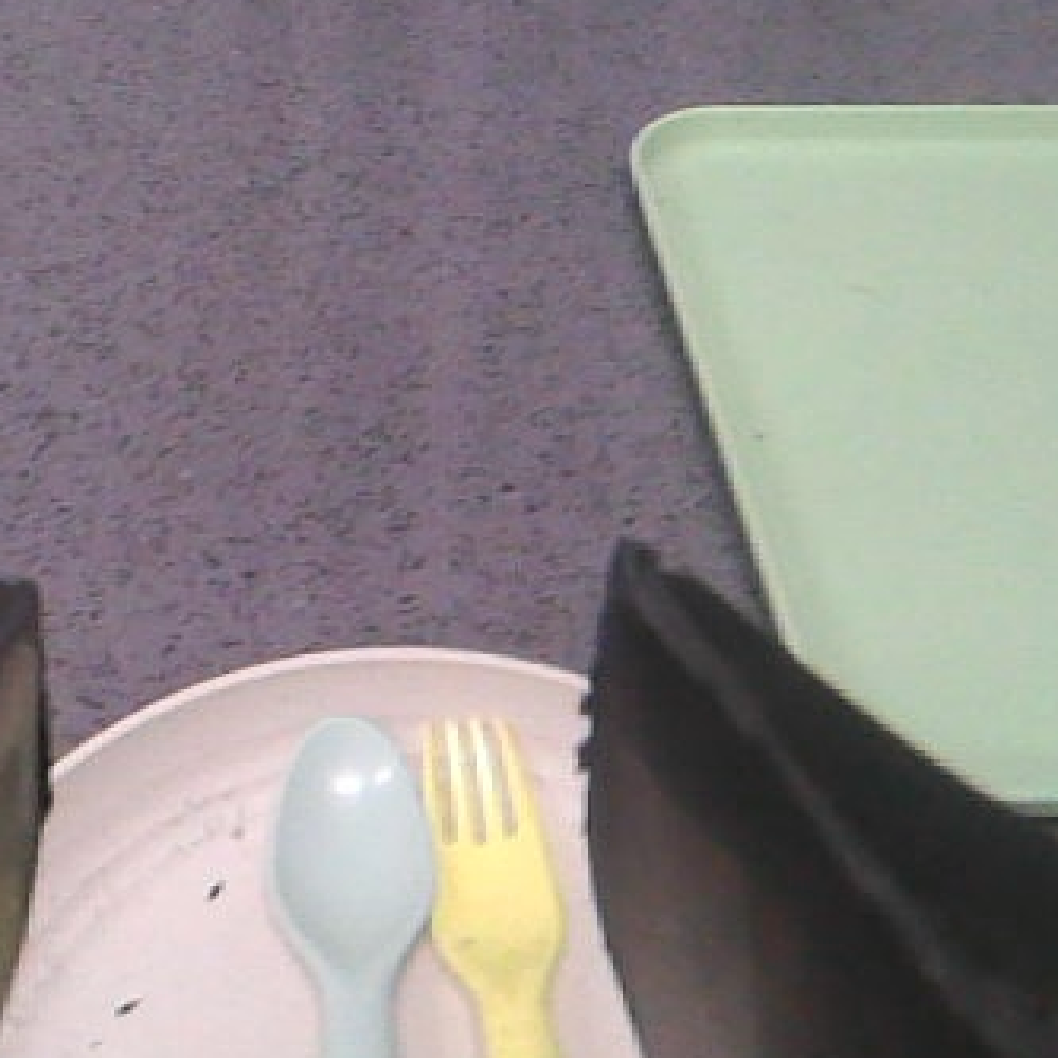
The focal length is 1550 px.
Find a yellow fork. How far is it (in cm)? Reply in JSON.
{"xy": [497, 897], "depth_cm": 30.7}
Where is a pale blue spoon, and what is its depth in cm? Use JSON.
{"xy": [354, 878], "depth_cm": 30.9}
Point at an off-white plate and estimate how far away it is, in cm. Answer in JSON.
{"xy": [214, 897], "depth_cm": 31.6}
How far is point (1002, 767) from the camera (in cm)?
33.7
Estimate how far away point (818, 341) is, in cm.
44.6
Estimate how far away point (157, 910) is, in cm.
31.2
